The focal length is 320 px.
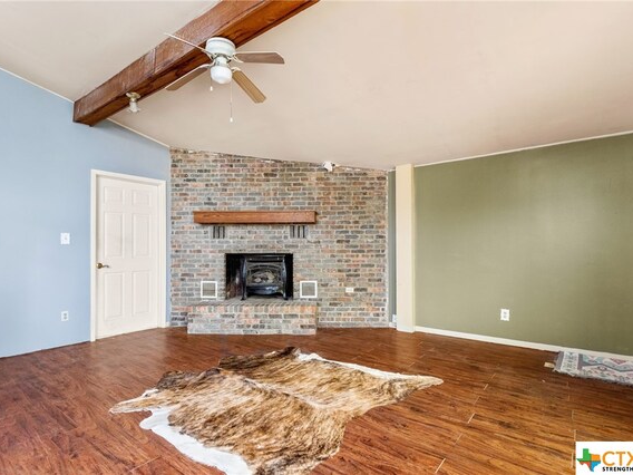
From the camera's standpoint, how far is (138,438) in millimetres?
1831

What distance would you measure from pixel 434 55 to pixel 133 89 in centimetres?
248

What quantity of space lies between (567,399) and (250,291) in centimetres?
373

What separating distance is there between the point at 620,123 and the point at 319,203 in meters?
3.23

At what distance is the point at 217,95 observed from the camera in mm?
2991

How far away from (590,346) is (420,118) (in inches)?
111

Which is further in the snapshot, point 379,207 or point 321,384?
point 379,207

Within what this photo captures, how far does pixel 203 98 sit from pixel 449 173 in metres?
2.98

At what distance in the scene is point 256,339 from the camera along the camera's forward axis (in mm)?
3897

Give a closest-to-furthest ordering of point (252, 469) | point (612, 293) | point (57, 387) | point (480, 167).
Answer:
1. point (252, 469)
2. point (57, 387)
3. point (612, 293)
4. point (480, 167)

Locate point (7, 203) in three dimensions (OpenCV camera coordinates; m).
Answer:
(-3.07, -0.34, 3.21)

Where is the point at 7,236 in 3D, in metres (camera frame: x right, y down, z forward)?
(-3.07, -0.01, 3.21)

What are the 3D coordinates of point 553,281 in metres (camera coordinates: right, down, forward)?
(2.51, 0.47, 3.42)

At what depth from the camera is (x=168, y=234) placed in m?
4.58

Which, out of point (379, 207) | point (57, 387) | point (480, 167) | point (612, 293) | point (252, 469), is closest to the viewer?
point (252, 469)

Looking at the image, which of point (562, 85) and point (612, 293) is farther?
point (612, 293)

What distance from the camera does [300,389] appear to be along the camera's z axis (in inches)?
96.8

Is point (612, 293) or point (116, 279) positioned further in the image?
point (116, 279)

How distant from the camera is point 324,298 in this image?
14.8 ft

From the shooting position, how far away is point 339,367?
2.94 metres

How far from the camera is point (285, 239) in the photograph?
4.59 meters

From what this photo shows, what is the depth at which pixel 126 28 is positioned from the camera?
2.38 m

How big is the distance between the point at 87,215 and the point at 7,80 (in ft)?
4.84
